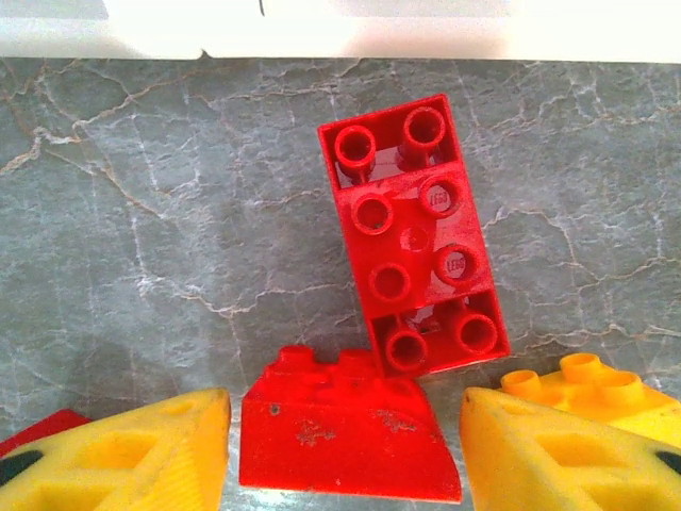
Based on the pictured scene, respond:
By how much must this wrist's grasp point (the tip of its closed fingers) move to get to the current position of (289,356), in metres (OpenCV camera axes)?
(-0.015, -0.008, 0.014)

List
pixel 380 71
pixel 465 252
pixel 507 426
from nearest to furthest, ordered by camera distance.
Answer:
pixel 507 426
pixel 465 252
pixel 380 71

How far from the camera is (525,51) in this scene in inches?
3.41

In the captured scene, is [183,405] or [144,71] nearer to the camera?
[183,405]

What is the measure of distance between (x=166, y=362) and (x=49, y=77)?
0.298ft

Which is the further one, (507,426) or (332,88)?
(332,88)

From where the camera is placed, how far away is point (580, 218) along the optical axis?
0.114 m

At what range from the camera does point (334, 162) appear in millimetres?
100

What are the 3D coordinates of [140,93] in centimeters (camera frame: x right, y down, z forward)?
(-5.9, -4.6, 12.0)

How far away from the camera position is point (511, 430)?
71 millimetres

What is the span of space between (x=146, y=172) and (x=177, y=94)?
0.024m

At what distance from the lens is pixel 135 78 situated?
0.120m

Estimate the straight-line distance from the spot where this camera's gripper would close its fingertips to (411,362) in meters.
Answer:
0.018

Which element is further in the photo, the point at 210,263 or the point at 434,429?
the point at 210,263

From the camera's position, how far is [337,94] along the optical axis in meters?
0.117

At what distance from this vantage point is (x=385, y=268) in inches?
3.81

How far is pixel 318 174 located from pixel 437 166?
3.6cm

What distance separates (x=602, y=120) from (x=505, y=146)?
0.027 meters

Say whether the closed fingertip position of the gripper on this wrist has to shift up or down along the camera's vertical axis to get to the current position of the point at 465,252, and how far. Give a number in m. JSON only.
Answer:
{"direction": "up", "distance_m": 0.035}

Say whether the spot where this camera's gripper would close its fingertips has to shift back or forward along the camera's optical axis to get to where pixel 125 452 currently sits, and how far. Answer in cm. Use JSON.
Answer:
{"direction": "back", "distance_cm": 2.1}

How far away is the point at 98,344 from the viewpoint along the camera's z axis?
0.122m

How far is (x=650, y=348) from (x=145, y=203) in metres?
0.148

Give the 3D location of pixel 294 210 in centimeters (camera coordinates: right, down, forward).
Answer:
(-1.4, -1.2, 11.8)

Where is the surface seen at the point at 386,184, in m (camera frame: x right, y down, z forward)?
(0.010, -0.016, 0.096)

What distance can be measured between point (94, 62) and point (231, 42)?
61 mm

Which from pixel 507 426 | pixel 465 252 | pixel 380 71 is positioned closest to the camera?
pixel 507 426

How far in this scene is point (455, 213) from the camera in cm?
9.6
